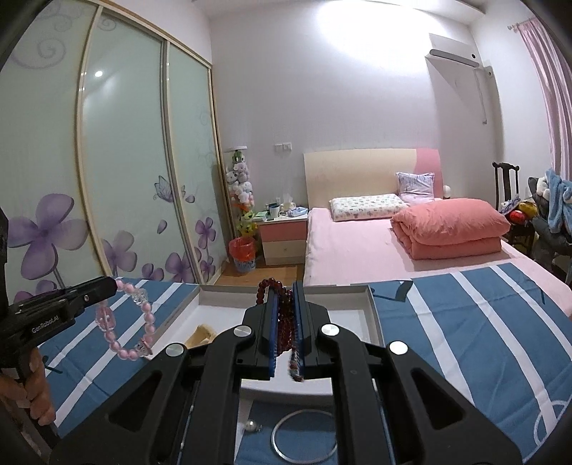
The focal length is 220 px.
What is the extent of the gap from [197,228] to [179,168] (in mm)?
530

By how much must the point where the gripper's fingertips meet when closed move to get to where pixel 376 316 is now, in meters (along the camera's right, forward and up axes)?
(0.126, 0.147, -0.083)

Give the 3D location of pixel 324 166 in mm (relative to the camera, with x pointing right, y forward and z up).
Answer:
(380, 2069, 643)

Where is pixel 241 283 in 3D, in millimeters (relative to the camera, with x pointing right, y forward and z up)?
(-396, 1911, -455)

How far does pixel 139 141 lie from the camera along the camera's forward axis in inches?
42.93

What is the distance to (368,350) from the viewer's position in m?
0.069

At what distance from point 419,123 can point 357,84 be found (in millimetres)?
778

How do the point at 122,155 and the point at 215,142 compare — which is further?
the point at 215,142

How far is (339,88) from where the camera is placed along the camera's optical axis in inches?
72.85

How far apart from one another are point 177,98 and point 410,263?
203.3cm

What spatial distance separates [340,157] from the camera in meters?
2.023

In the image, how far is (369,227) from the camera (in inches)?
61.31

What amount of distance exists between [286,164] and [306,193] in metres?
0.364

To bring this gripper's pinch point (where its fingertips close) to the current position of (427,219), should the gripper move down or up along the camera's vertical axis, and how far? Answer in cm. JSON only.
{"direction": "up", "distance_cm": 10.1}

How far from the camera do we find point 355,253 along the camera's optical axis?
4.003ft

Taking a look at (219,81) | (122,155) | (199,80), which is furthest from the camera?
(219,81)

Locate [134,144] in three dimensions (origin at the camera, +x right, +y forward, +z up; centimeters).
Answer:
(-93.6, 104.8, 53.9)

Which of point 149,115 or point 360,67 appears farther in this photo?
point 360,67

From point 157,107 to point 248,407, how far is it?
5.758 feet

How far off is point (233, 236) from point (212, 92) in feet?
5.508

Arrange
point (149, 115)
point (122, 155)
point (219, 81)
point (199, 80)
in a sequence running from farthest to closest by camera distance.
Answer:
point (219, 81), point (199, 80), point (149, 115), point (122, 155)

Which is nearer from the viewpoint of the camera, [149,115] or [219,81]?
[149,115]

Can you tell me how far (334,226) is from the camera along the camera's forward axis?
5.434ft

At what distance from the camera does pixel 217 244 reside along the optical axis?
2.093 metres

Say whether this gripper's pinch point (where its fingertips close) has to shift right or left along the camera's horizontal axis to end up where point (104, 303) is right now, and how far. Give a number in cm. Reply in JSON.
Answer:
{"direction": "left", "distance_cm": 16.1}

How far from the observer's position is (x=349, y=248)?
1.281m

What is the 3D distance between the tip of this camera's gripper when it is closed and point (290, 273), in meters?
1.869
